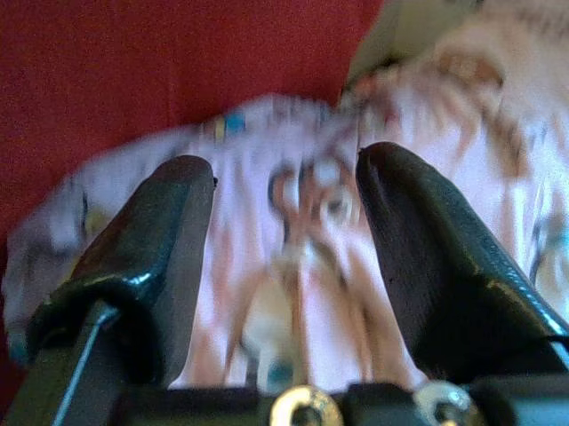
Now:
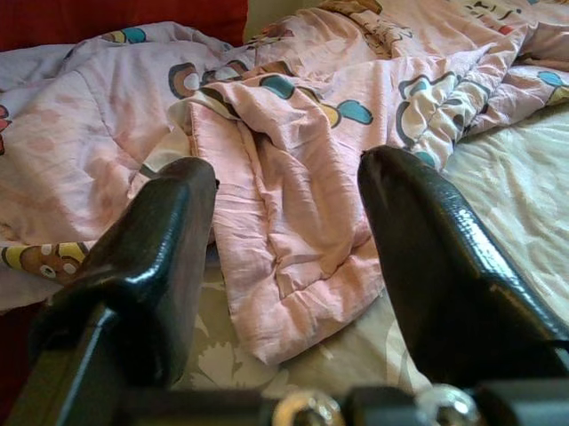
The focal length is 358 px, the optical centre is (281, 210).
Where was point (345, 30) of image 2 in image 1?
[460, 112]
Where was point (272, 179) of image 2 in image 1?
hidden
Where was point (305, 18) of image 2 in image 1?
[412, 86]
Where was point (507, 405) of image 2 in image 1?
on the gripper
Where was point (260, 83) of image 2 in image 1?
hidden
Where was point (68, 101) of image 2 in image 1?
hidden
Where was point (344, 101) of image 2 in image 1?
hidden
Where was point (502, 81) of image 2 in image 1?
out of view
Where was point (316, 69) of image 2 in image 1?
hidden
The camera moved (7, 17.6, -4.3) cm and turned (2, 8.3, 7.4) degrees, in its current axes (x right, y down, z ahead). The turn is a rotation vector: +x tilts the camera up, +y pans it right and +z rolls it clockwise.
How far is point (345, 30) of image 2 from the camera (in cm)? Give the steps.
Match in image 1: (460, 112)
Lens distortion: small
Without the rotation = (460, 112) rotated by (-2, -8.3, -7.4) degrees = (386, 113)
Disparity in y = 113 - 30 = 83 px
Pixels from centre = 113 - 210 = -97 px
Depth = (focal length * move down - pixels from centre * move ahead) / disparity = (358 * 17.6 - (-97) * (-4.3)) / 83 = (6300.8 - 417.1) / 83 = 5883.7 / 83 = 70.9 cm
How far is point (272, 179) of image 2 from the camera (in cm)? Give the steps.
Match in image 1: hidden, so can't triangulate
Depth ≈ 34.5 cm
